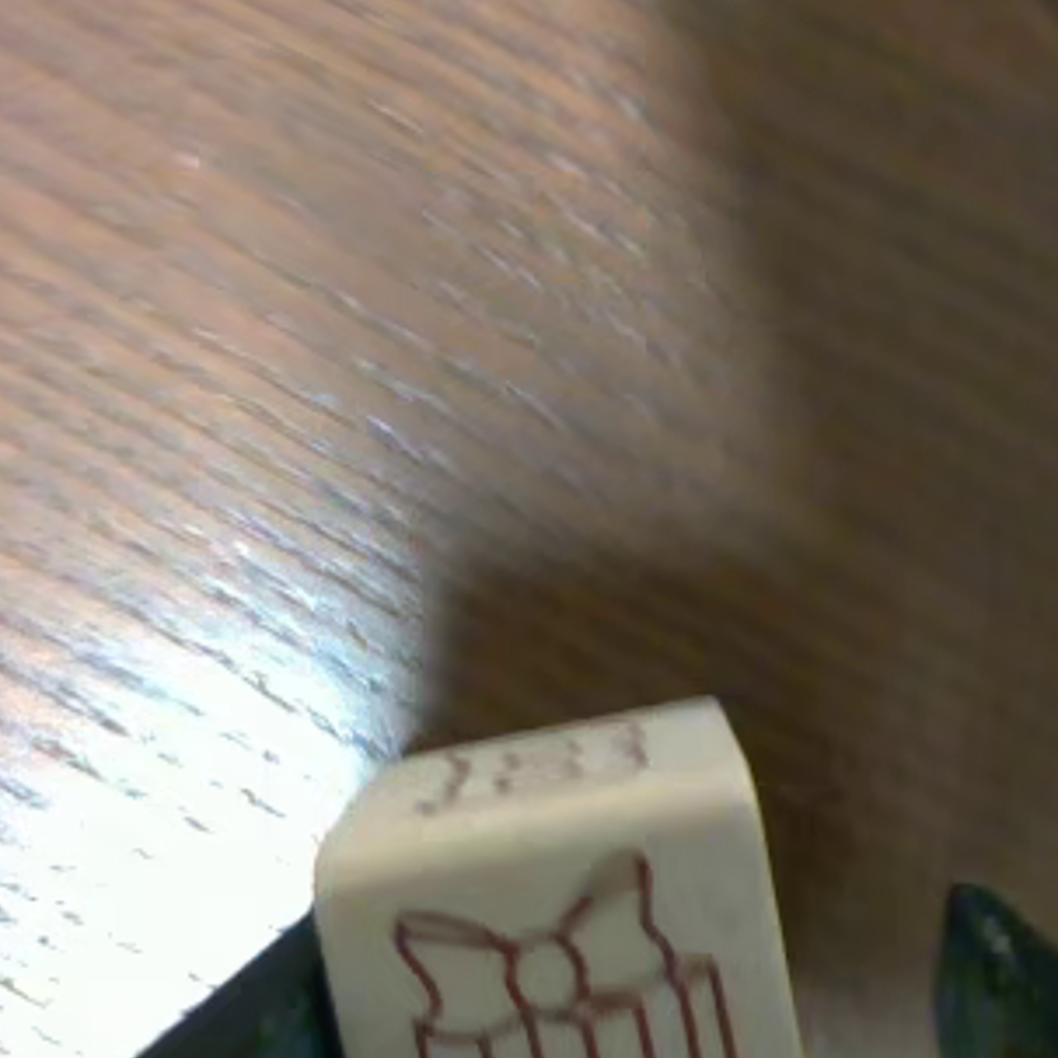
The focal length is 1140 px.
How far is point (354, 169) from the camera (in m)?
0.101
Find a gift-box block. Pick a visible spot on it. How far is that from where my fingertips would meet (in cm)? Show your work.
Where the fingertips would meet: pixel (633, 987), depth ≈ 9.5 cm
Gift-box block: pixel (549, 913), depth ≈ 7.5 cm
Forward = object depth - fingertip depth = 7.5 - 9.5 = -2.0 cm
Right of the fingertips ≈ -0.6 cm
Down from the fingertips ≈ -1.2 cm
Straight-line distance = sqrt(forward^2 + right^2 + down^2) = sqrt((-2.0)^2 + (-0.6)^2 + (-1.2)^2) = 2.4 cm
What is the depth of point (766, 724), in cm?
10.3
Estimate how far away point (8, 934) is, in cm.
10.3
